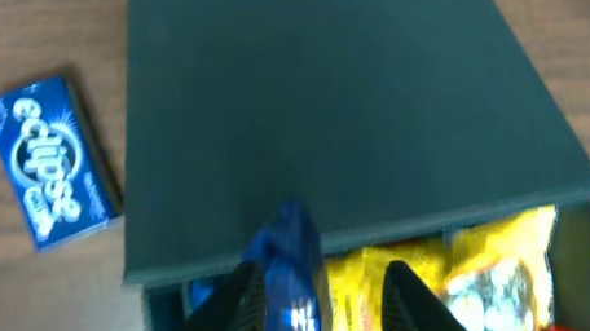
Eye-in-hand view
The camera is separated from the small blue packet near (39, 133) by 20cm.
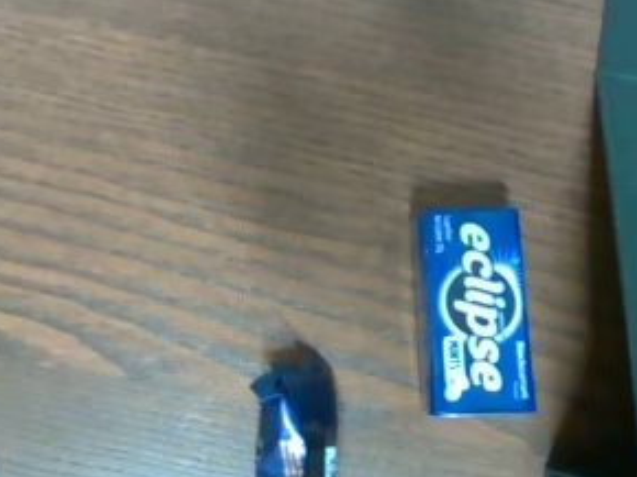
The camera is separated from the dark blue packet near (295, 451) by 25cm.
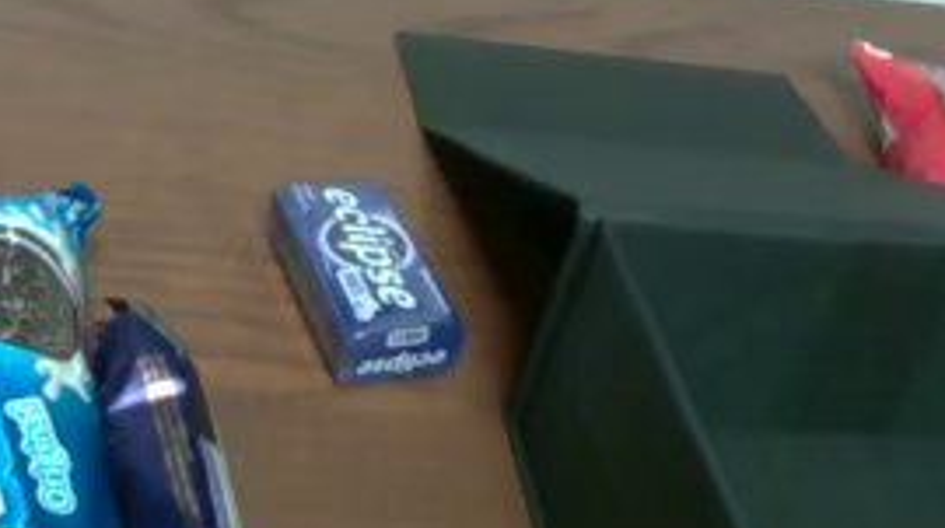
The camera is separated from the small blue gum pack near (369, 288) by 35cm.
